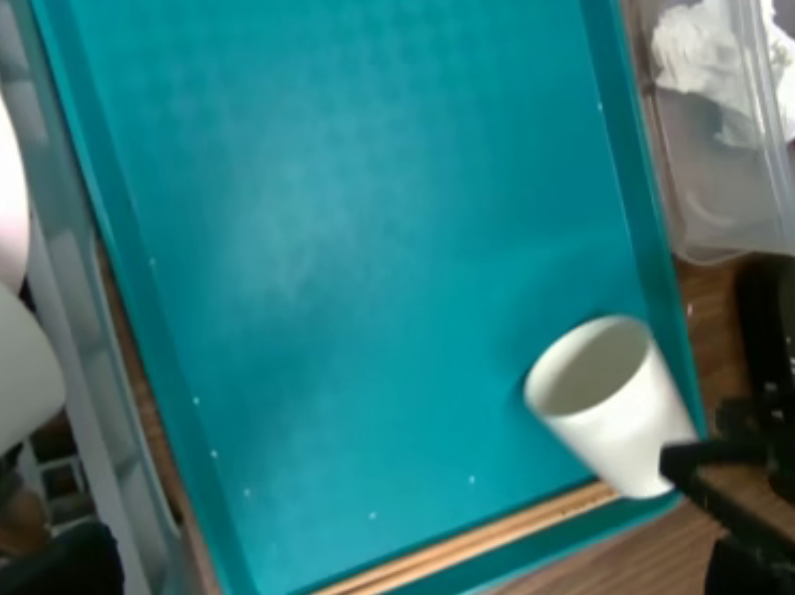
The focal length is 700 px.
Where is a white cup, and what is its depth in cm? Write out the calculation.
Pixel: (601, 394)
Opposite edges: (575, 452), (665, 362)
Size in the image = √((665 - 575)² + (452 - 362)²) = 127 px
Physical size ≈ 6.7 cm
Depth = focal length × physical size / size in the image = 700 × 6.7 / 127 = 36.9 cm
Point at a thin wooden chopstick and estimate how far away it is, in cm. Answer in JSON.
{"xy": [453, 551], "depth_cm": 40.8}
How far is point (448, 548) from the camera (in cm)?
40.5
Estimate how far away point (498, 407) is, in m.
0.412
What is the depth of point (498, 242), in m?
0.405
